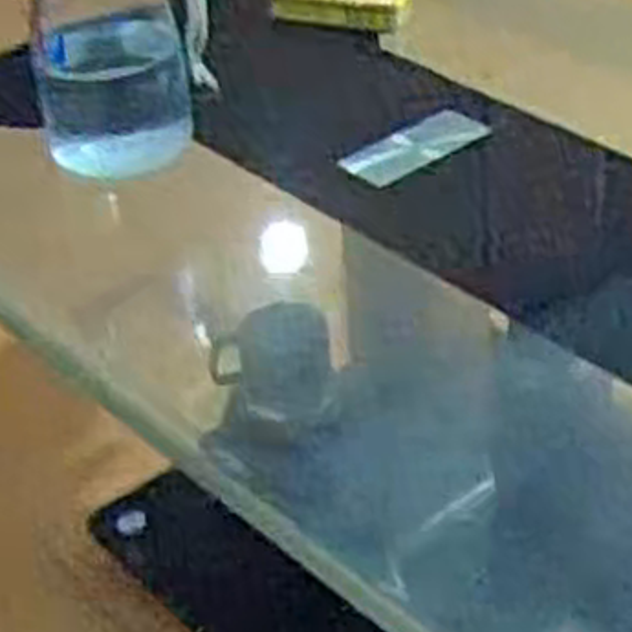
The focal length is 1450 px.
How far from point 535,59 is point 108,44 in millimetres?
514

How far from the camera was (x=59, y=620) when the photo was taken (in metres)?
1.34

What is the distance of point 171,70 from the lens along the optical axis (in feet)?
3.80

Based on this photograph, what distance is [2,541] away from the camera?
1.42 metres

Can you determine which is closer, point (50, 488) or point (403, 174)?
point (403, 174)

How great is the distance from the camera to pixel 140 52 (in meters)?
1.15

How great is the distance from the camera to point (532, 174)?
3.716 ft

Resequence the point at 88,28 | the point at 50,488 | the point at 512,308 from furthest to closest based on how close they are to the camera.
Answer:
the point at 50,488 → the point at 88,28 → the point at 512,308

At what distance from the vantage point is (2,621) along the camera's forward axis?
135.5 centimetres

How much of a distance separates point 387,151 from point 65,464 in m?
0.50

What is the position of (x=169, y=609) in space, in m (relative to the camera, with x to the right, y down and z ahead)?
(-0.134, 0.270, 1.340)

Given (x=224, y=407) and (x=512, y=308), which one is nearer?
(x=512, y=308)

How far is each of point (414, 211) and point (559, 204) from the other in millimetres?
115

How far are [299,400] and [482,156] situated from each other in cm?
24.0

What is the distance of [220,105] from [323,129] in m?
0.09

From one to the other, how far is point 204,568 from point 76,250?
325 mm

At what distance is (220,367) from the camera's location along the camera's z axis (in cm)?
117.4

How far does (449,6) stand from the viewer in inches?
55.81

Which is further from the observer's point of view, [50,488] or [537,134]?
[50,488]

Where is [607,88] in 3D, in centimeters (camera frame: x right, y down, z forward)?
(30.0, -23.4, 148.2)

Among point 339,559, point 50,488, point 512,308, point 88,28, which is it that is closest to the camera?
point 339,559

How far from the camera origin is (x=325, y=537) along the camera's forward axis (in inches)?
32.01

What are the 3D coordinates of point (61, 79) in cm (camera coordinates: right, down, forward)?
(-19.5, -18.2, 113.9)
